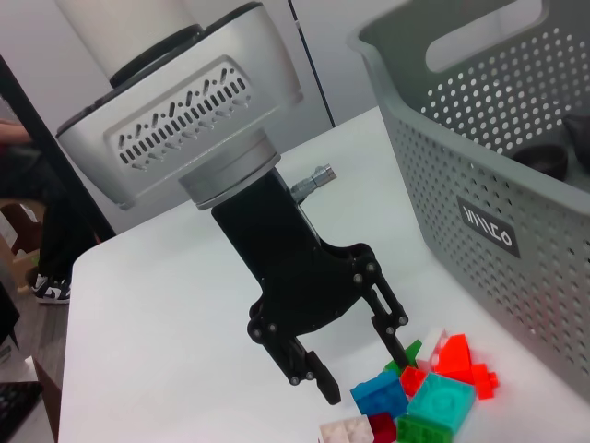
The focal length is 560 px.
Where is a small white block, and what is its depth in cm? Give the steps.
Position in the image: (427, 359)
Endpoints: (422, 370), (440, 329)
Apparent size = √((440 - 422)² + (370 - 329)²) = 45 px
Real size ≈ 3.3 cm
Distance = focal length × real size / apparent size = 560 × 3.3 / 45 = 41.1 cm
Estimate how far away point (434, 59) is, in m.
0.854
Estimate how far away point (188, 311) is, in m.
0.550
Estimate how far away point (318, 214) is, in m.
0.606
